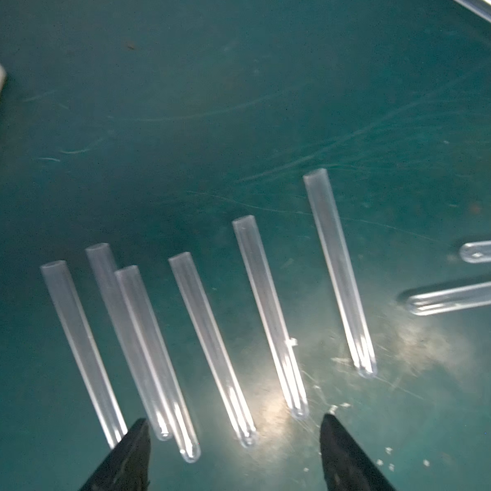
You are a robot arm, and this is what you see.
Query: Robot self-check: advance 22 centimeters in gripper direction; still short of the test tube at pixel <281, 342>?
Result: no
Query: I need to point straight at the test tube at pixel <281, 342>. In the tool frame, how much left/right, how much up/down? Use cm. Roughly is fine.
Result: right 4 centimeters, then down 7 centimeters
